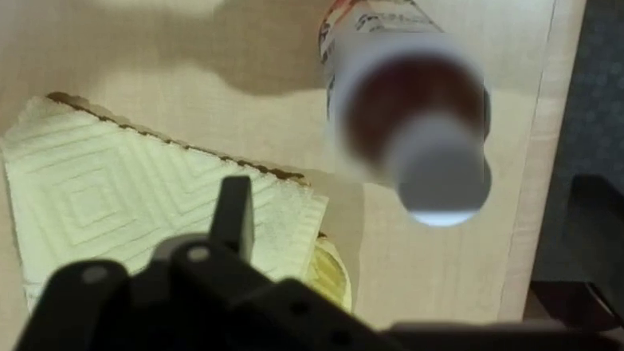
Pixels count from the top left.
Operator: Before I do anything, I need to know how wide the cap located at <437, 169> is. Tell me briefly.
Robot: Somewhere near 3.0 cm.
